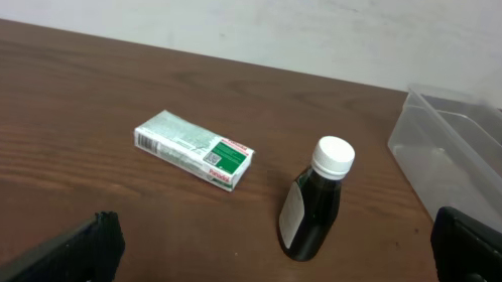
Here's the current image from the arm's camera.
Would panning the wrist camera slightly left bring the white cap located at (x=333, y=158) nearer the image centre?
no

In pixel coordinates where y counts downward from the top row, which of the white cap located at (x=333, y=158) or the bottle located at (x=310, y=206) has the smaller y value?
the white cap

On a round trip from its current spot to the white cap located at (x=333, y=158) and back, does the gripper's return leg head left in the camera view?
yes

